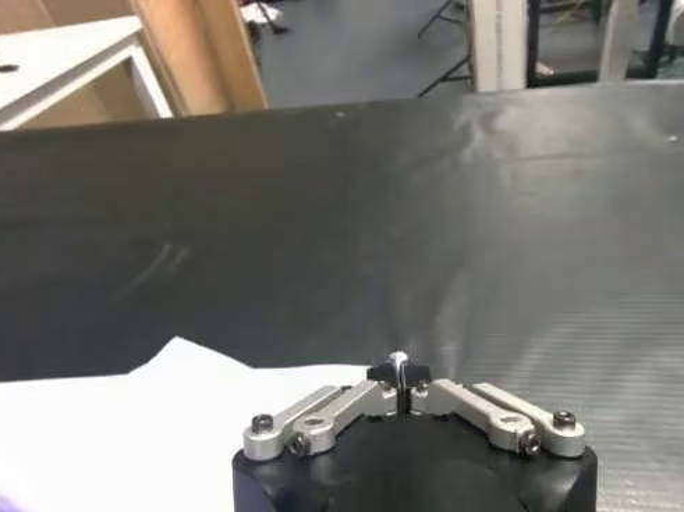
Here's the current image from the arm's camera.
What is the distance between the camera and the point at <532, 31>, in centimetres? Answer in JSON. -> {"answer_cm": 185.2}
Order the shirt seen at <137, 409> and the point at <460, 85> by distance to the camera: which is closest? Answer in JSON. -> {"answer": "shirt seen at <137, 409>"}
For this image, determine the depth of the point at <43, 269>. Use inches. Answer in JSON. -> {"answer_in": 14.5}
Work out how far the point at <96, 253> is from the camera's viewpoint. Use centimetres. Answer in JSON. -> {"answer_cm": 36.9}
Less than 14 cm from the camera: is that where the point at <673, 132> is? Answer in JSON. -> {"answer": false}
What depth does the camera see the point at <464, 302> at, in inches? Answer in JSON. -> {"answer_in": 9.9}
